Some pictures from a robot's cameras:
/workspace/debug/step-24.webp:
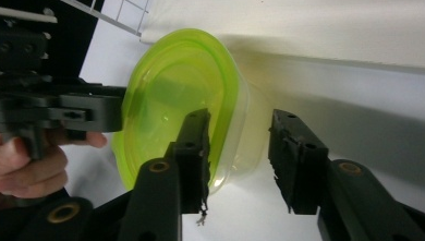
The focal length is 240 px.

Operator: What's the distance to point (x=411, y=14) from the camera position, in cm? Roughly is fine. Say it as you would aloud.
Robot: Ten centimetres.
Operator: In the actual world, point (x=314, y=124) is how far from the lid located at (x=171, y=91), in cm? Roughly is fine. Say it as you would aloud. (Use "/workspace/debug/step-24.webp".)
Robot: Nine centimetres.
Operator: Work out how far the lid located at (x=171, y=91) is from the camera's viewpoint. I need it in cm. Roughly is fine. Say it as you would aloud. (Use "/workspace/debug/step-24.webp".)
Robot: Fourteen centimetres.
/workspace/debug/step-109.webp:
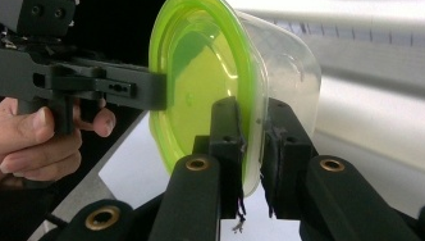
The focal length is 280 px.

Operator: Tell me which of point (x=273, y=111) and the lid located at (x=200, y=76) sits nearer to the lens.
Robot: Point (x=273, y=111).
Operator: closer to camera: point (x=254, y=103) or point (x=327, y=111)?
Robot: Point (x=254, y=103).
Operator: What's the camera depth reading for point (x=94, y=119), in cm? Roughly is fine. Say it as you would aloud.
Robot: Twenty-two centimetres.
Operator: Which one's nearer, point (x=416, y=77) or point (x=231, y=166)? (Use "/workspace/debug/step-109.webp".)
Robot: Point (x=231, y=166).
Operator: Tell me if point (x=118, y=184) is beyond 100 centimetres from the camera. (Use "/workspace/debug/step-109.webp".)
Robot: No.
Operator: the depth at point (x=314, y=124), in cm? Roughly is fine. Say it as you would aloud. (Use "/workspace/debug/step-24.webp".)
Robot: Fourteen centimetres.
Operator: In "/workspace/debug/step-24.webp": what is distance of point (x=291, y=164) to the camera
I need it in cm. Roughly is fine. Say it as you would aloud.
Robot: Eight centimetres.
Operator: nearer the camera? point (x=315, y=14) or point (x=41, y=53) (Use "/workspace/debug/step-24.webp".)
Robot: Point (x=315, y=14).
